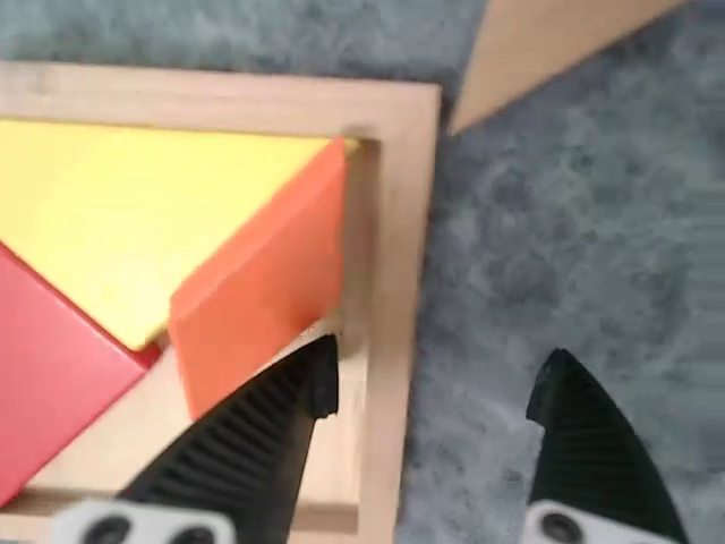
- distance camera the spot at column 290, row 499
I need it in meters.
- The depth is 0.094 meters.
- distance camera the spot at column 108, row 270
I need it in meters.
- The depth is 0.112 meters.
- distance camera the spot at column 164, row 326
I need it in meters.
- The depth is 0.118 meters.
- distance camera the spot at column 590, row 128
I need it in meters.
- The depth is 0.106 meters.
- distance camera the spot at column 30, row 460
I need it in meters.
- The depth is 0.131 meters.
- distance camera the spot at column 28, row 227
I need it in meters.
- The depth is 0.109 meters.
